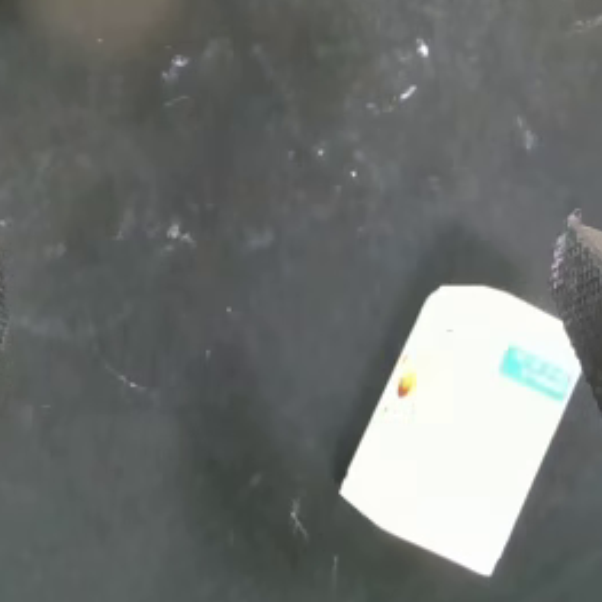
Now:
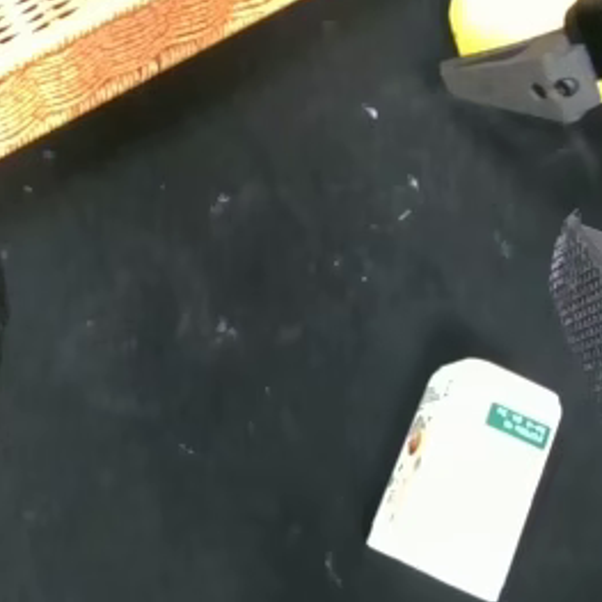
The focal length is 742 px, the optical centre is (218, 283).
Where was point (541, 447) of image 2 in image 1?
[559, 398]
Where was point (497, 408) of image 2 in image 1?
[514, 353]
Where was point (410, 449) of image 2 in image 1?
[400, 390]
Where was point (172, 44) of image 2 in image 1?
out of view
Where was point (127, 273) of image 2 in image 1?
[50, 158]
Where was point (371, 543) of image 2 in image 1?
[344, 492]
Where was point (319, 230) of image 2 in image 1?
[301, 107]
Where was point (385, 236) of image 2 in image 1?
[384, 119]
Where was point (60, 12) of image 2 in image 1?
out of view
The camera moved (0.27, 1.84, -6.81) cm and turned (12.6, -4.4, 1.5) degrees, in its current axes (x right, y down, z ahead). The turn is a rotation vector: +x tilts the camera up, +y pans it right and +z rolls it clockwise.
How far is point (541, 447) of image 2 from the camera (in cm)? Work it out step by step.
In image 1: (559, 398)
Lens distortion: small
With the camera's turn undone = (559, 398) rotated by (-12.6, 4.4, -1.5) degrees = (660, 572)
Parallax in y = 572 − 447 = 125 px
Pixels from centre = 572 − 283 = 289 px
Depth = (focal length × move down − pixels from centre × move ahead) ÷ parallax = (742 × 1.84 − 289 × (-6.81)) ÷ 125 = (1365.28 − (-1968.09)) ÷ 125 = 3333.37 ÷ 125 = 26.7 cm
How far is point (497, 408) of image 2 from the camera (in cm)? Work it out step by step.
In image 1: (514, 353)
Lens distortion: small
With the camera's turn undone = (514, 353) rotated by (-12.6, 4.4, -1.5) degrees = (602, 520)
Parallax in y = 520 − 408 = 112 px
Pixels from centre = 520 − 283 = 237 px
Depth = (focal length × move down − pixels from centre × move ahead) ÷ parallax = (742 × 1.84 − 237 × (-6.81)) ÷ 112 = (1365.28 − (-1613.97)) ÷ 112 = 2979.25 ÷ 112 = 26.6 cm
